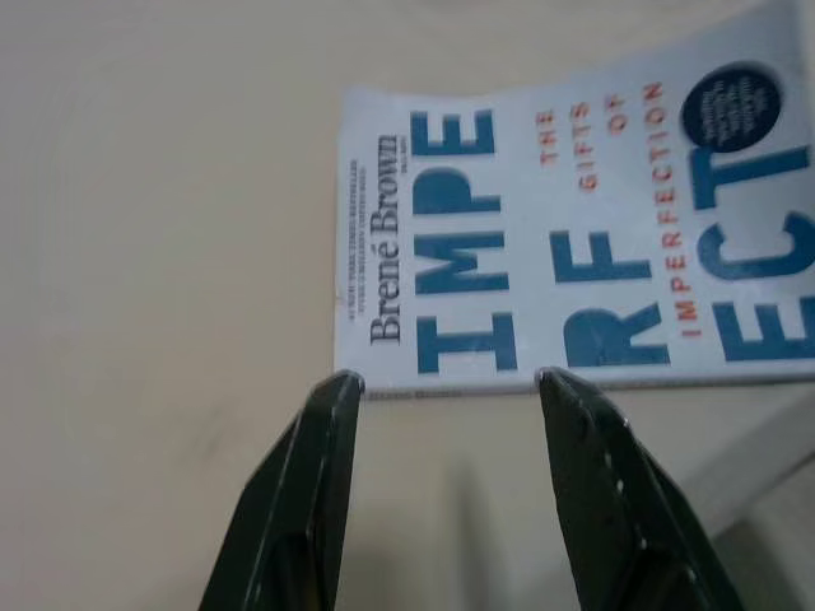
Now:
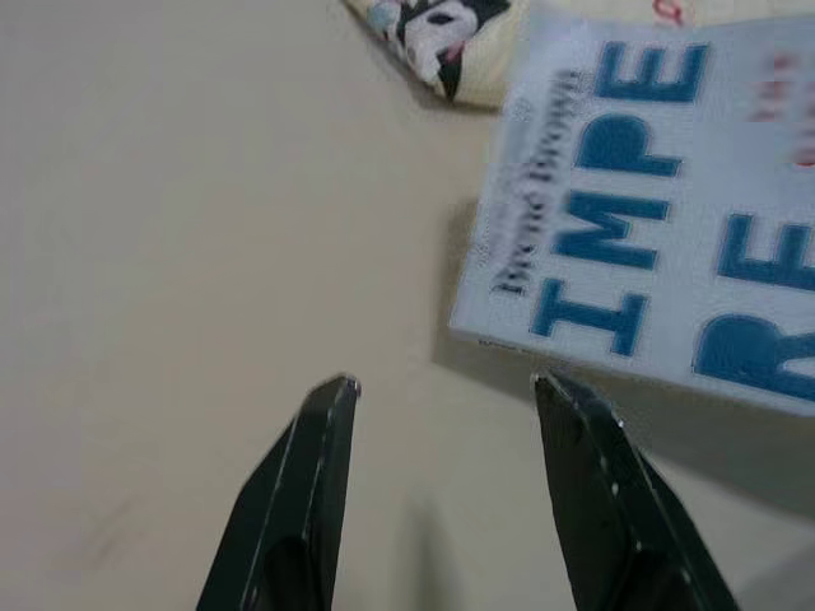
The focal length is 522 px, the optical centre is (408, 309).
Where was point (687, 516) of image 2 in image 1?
on the gripper
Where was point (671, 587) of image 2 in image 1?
on the gripper
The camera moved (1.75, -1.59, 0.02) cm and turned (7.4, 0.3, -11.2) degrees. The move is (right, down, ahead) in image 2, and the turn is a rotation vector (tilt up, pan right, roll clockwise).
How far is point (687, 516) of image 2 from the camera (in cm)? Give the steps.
Match in image 1: it moves with the camera, so can't triangulate
Estimated depth ≈ 7.0 cm
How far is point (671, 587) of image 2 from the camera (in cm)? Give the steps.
Match in image 1: it moves with the camera, so can't triangulate
Estimated depth ≈ 6.3 cm
